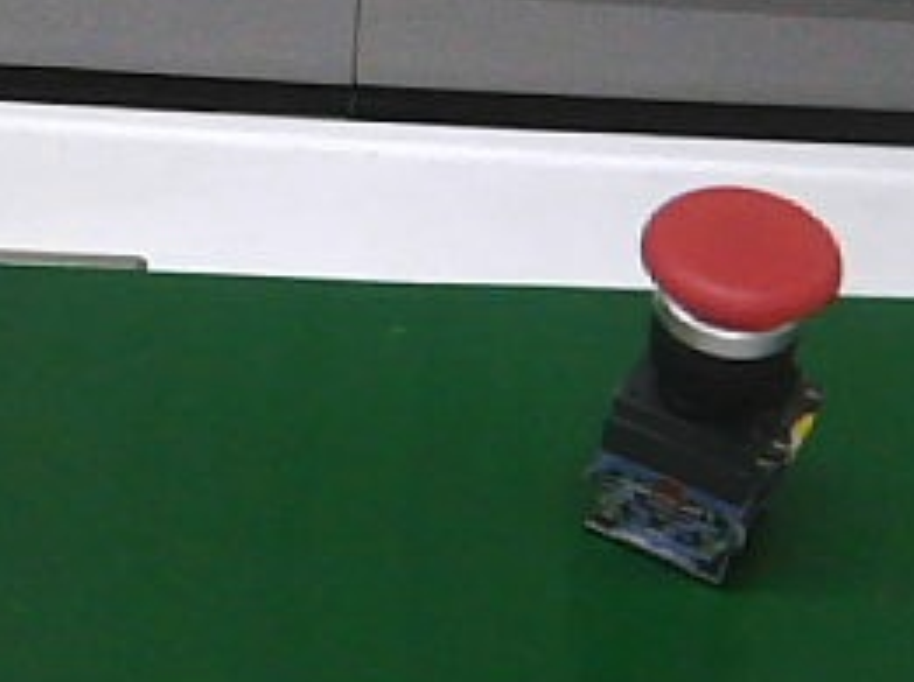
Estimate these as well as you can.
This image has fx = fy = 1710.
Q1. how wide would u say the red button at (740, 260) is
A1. 0.036 m

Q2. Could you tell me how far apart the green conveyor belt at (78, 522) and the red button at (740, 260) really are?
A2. 0.147 m

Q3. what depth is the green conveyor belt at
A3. 0.362 m

